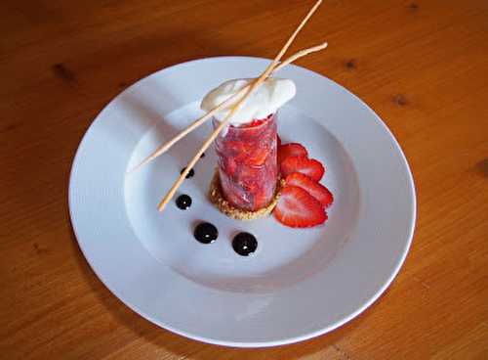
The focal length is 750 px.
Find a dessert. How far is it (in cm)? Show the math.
Location: (249, 143)
Edges: (243, 216), (248, 80)
Apparent size = sqrt((248 - 243)^2 + (216 - 80)^2) = 136 px
Actual size ≈ 10.2 cm
Distance = focal length * actual size / apparent size = 750 * 10.2 / 136 = 56.2 cm
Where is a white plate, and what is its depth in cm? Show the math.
Location: (283, 253)
Edges: (69, 192), (412, 233)
Apparent size = sqrt((412 - 69)^2 + (233 - 192)^2) = 345 px
Actual size ≈ 26.5 cm
Distance = focal length * actual size / apparent size = 750 * 26.5 / 345 = 57.6 cm
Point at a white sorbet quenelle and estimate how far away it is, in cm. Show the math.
Location: (253, 102)
Edges: (200, 107), (296, 92)
Apparent size = sqrt((296 - 200)^2 + (107 - 92)^2) = 97 px
Actual size ≈ 6.8 cm
Distance = focal length * actual size / apparent size = 750 * 6.8 / 97 = 52.6 cm
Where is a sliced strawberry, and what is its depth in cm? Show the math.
Location: (299, 208)
Edges: (278, 200), (326, 219)
Apparent size = sqrt((326 - 278)^2 + (219 - 200)^2) = 52 px
Actual size ≈ 4.1 cm
Distance = focal length * actual size / apparent size = 750 * 4.1 / 52 = 59.1 cm
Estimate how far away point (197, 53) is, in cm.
71.8
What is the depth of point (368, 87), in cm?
68.3
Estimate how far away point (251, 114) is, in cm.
52.5
